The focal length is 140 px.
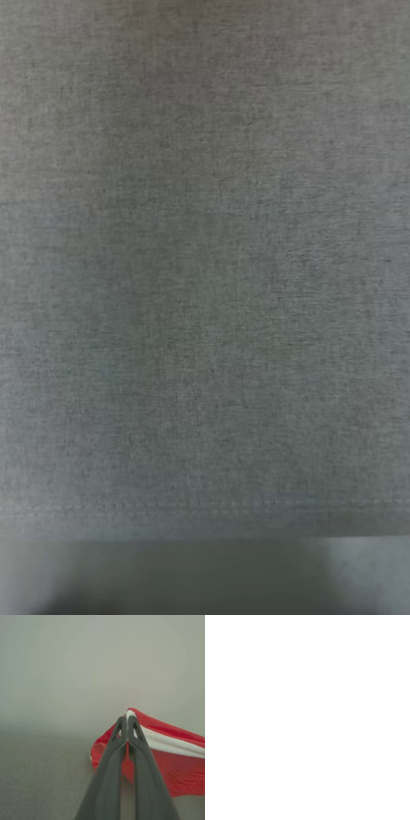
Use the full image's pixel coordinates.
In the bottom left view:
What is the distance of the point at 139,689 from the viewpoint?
0.422m

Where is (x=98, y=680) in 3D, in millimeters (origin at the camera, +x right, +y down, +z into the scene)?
(-11, -102, 384)

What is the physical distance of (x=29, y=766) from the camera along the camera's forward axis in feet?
0.949

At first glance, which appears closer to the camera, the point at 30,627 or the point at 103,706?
the point at 30,627

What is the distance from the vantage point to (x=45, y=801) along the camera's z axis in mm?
248

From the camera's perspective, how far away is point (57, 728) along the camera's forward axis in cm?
46.8

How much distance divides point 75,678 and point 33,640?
118 mm

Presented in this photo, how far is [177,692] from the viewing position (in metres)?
0.451

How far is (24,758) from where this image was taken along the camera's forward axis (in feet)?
0.981

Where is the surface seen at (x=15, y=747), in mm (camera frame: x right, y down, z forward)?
(-180, 63, 314)

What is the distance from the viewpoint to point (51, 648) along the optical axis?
32.4cm

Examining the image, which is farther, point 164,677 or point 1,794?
point 164,677

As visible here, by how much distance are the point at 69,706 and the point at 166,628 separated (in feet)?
1.118

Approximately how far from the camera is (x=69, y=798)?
26.1cm

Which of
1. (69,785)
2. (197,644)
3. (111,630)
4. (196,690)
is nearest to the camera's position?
(69,785)

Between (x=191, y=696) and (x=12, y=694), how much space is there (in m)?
0.567

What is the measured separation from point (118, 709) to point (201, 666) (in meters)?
0.305

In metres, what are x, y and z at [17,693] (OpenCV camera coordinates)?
(-0.214, -0.063, 0.380)

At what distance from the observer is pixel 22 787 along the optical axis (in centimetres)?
25.6

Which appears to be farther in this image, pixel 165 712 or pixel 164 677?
pixel 165 712

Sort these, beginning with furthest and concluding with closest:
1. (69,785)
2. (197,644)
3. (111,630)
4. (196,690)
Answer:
(196,690)
(197,644)
(111,630)
(69,785)

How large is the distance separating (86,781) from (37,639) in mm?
318

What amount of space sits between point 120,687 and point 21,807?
1.113ft
